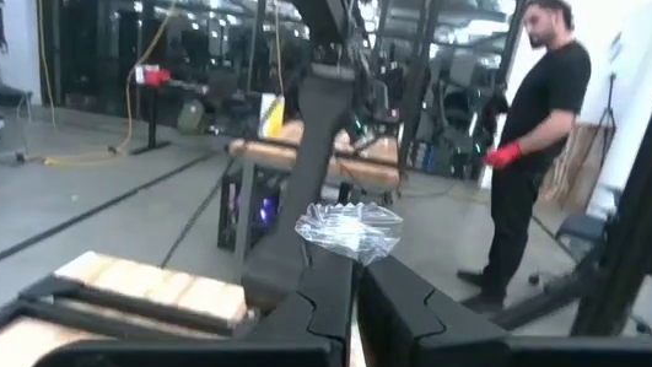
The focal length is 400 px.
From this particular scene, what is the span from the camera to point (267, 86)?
447.3cm

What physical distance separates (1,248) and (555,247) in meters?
4.010

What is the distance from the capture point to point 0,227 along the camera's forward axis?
2.387 m

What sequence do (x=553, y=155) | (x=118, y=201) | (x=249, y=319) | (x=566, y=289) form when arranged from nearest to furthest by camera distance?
(x=566, y=289)
(x=249, y=319)
(x=553, y=155)
(x=118, y=201)

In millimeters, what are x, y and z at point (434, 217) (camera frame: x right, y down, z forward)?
(1011, 322, 3747)

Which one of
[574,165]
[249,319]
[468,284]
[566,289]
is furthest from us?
[574,165]

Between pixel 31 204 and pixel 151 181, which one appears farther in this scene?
pixel 151 181

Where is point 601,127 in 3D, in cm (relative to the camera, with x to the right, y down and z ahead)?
(295.2, -60.7, 429.0)

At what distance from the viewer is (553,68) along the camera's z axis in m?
1.786

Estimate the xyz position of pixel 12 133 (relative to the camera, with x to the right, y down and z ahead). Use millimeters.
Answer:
(-3395, -547, 4199)

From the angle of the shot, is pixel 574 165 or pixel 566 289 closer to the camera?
pixel 566 289

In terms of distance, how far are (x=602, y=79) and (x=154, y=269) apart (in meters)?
4.711

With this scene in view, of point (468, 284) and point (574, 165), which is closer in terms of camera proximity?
point (468, 284)

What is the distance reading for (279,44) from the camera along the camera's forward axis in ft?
14.316

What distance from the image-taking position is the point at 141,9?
441.9 centimetres

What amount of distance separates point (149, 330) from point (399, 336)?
0.571 metres

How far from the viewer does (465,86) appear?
4.464m

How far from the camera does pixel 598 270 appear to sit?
41.8 centimetres

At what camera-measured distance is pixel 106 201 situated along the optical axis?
296.6 centimetres

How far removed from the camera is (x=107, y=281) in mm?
657

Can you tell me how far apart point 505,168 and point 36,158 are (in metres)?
3.910

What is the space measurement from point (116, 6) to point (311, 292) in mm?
5370

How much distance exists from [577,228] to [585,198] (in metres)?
2.565
